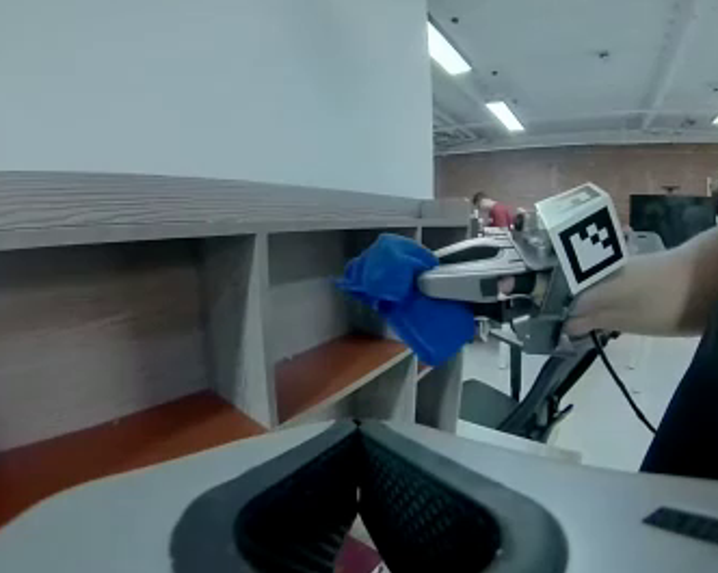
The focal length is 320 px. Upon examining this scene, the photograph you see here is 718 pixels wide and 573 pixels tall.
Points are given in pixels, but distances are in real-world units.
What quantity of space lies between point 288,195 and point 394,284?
23.3cm

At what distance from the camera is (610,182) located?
411.3cm

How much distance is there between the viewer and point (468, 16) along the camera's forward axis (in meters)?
2.047

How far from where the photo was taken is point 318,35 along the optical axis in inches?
18.30

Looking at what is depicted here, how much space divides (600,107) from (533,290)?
508.4 cm

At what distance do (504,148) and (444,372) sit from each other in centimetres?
498.8

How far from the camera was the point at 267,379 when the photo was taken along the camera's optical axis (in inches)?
12.31

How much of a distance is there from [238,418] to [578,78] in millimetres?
4388

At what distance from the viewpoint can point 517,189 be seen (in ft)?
15.567

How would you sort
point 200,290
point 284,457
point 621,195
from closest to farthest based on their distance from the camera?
point 284,457 < point 200,290 < point 621,195

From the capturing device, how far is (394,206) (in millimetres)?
671

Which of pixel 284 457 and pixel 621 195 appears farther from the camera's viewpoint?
pixel 621 195

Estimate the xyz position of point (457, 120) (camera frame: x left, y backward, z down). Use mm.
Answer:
(-1474, -4378, -2459)

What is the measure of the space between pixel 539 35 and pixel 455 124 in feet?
7.094

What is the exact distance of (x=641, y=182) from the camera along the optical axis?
12.736 ft

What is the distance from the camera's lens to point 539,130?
4349 mm

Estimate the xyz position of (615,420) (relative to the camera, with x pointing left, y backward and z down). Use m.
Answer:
(-1.718, -1.813, 0.929)

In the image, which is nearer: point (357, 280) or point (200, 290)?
point (357, 280)

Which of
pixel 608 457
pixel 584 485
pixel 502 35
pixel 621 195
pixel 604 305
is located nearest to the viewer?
pixel 584 485

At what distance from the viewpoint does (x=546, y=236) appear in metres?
0.273

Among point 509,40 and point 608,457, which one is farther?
point 509,40

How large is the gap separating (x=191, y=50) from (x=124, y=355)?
36.7cm

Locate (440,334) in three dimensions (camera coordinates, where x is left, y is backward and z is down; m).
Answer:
(-0.083, -0.328, 0.049)
